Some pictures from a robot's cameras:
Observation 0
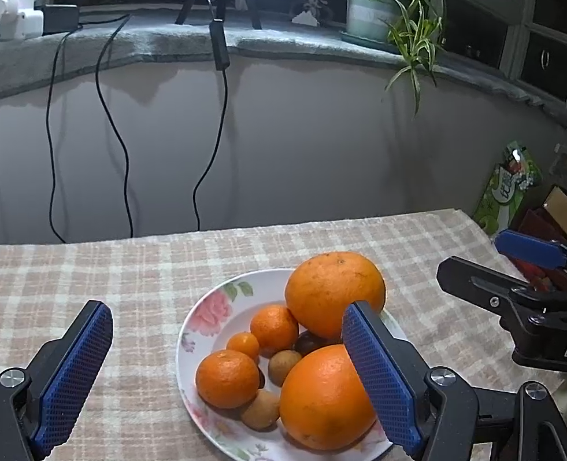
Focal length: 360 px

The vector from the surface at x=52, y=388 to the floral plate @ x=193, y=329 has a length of 19 centimetres.
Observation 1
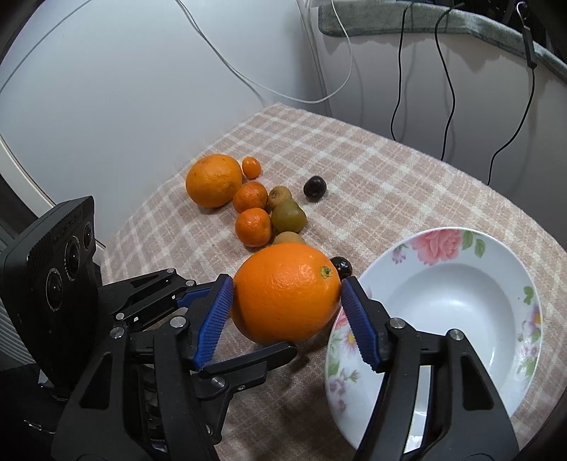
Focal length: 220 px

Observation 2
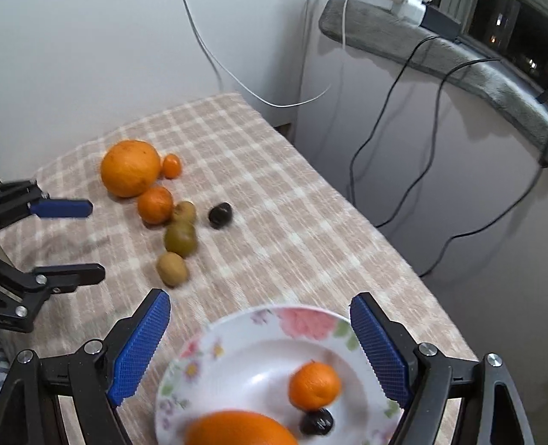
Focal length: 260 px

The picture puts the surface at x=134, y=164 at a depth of 25 centimetres.
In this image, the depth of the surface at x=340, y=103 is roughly 46 centimetres.
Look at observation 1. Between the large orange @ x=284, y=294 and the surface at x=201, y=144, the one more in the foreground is the large orange @ x=284, y=294.
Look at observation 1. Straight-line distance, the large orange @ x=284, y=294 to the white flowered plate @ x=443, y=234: 13 centimetres.
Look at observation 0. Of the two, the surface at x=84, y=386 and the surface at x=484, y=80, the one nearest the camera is the surface at x=84, y=386.
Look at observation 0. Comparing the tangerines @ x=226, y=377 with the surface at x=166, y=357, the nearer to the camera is the tangerines @ x=226, y=377.
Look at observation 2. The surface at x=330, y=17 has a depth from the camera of 35 centimetres.
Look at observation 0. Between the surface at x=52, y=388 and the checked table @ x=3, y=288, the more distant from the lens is the checked table @ x=3, y=288.
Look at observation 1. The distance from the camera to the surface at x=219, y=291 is 10 centimetres.
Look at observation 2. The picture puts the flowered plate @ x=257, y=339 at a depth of 19 centimetres.
